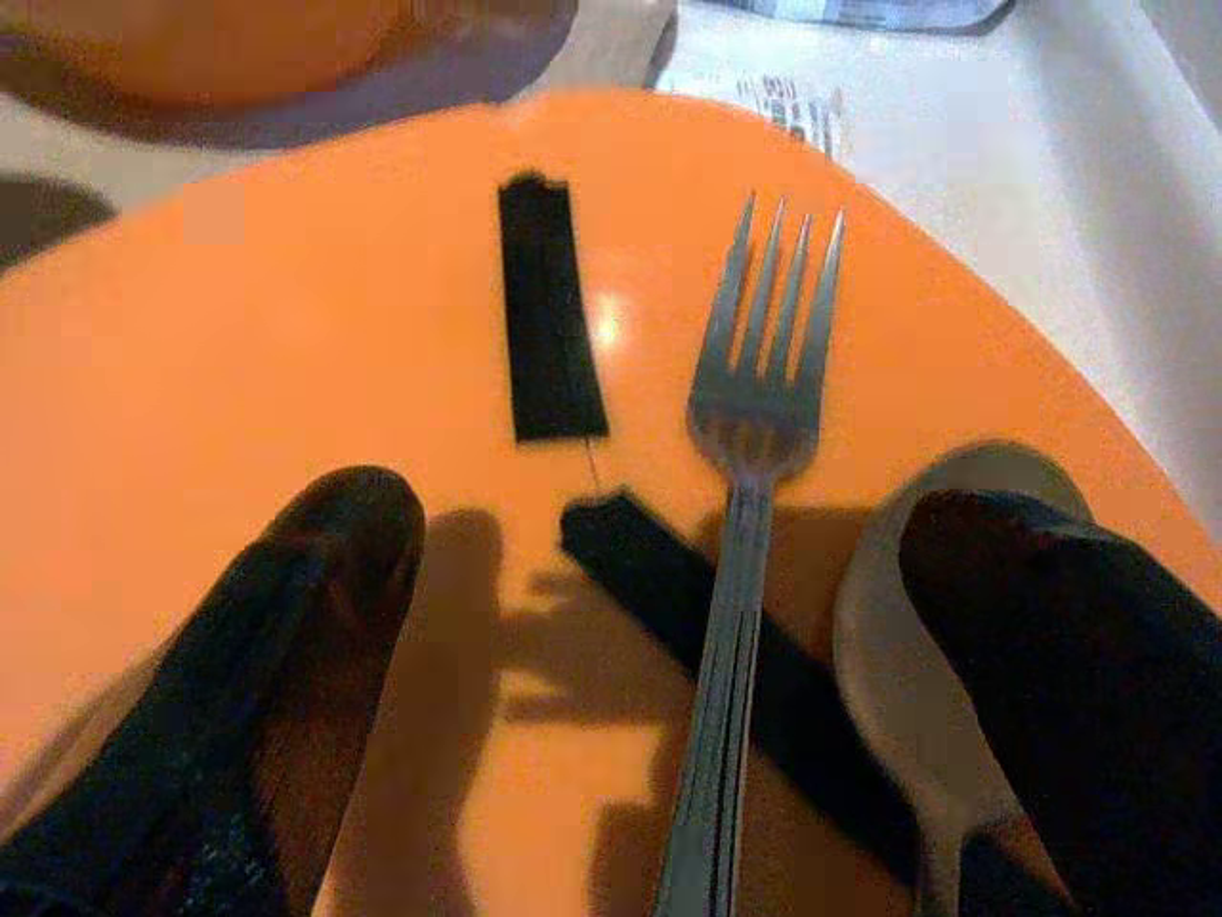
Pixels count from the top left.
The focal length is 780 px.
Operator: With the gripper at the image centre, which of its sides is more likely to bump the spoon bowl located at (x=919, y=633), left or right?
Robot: Right
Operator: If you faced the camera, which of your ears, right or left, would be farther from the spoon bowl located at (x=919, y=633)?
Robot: Right
